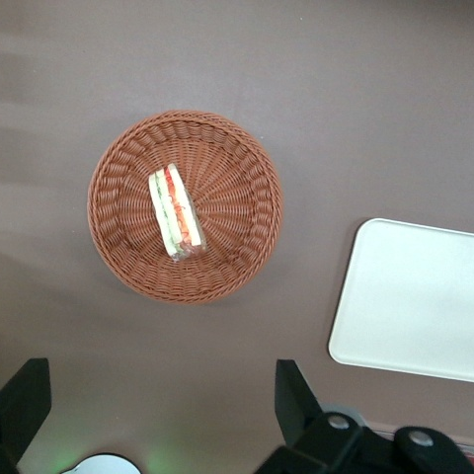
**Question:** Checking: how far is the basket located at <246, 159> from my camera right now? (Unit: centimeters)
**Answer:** 57.9 cm.

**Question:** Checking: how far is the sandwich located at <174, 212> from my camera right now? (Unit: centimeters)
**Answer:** 53.6 cm.

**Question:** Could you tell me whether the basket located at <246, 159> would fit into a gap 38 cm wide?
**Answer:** Yes.

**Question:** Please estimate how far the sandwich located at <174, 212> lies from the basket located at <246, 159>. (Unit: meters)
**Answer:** 0.142 m.

